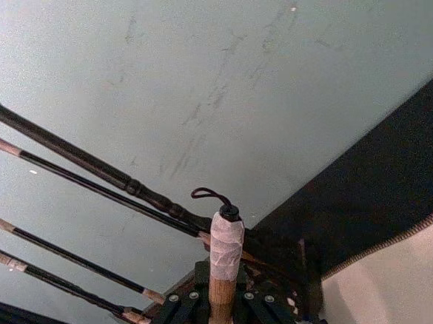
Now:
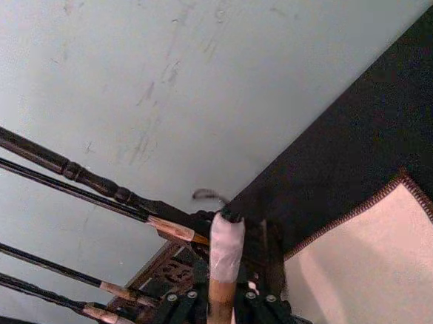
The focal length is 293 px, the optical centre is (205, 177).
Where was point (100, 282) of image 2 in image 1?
[143, 288]
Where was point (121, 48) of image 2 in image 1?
[173, 73]
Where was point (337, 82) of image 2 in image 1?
[377, 109]
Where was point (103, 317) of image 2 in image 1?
[141, 322]
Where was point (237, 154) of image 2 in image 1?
[274, 173]
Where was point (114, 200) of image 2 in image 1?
[168, 215]
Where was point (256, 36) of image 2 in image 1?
[301, 65]
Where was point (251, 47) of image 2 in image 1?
[295, 75]
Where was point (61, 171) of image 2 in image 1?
[124, 187]
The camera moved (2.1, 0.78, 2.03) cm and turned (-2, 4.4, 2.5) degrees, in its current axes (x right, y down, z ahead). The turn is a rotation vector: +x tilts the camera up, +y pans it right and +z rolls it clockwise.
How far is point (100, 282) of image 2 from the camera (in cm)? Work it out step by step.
Match in image 1: (143, 288)
Lens distortion: small
With the camera's turn undone = (143, 288) rotated by (2, -4.4, -2.5) degrees = (125, 281)
Disparity in x = 125 − 100 = 25 px
Pixels from centre = 125 − 205 = -80 px
Depth = (focal length × move right − pixels from centre × move ahead) ÷ disparity = (293 × 2.1 − (-80) × 2.03) ÷ 25 = (615.3 − (-162.4)) ÷ 25 = 777.7 ÷ 25 = 31.1 cm
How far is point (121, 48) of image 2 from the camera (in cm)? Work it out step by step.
Match in image 1: (173, 73)
Lens distortion: small
With the camera's turn undone = (173, 73) rotated by (2, -4.4, -2.5) degrees = (145, 62)
Disparity in x = 145 − 121 = 24 px
Pixels from centre = 145 − 205 = -60 px
Depth = (focal length × move right − pixels from centre × move ahead) ÷ disparity = (293 × 2.1 − (-60) × 2.03) ÷ 24 = (615.3 − (-121.8)) ÷ 24 = 737.1 ÷ 24 = 30.7 cm
